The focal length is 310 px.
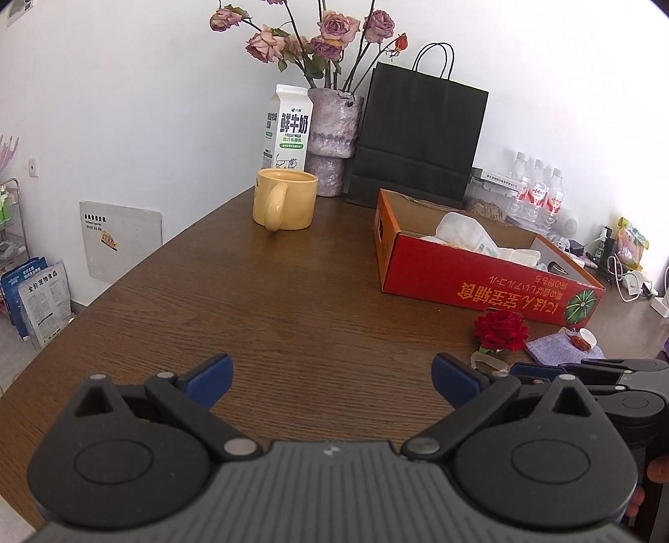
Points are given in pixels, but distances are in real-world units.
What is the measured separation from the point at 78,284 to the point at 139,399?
1.44 m

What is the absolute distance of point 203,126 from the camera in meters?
0.73

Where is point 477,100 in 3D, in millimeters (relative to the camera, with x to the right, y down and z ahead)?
(309, -379, 533)

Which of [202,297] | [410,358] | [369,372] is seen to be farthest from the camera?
[202,297]

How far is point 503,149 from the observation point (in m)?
0.67

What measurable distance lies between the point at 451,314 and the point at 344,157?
0.44 m

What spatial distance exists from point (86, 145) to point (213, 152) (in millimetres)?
550

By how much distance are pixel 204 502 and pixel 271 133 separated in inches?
25.08

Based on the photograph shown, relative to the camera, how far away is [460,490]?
0.04m

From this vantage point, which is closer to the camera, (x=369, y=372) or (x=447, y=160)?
(x=369, y=372)

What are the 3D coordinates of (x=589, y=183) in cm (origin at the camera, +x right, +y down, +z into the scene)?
(76.2, -28.3, 65.8)

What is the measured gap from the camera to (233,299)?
0.28 m

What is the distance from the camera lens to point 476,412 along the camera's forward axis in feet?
0.23

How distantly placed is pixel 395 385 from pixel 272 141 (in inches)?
20.83

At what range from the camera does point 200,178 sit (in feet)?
2.61

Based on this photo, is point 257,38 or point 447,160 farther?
point 447,160

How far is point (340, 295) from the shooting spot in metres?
0.32

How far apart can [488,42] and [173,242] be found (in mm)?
832

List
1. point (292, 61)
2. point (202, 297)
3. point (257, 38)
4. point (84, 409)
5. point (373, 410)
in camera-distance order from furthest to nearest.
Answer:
point (292, 61), point (257, 38), point (202, 297), point (373, 410), point (84, 409)

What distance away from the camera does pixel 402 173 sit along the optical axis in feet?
2.08

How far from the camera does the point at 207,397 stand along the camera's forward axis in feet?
0.34

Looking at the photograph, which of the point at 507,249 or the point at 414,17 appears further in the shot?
the point at 414,17

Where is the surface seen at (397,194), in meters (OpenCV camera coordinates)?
(0.110, -0.142, 0.505)
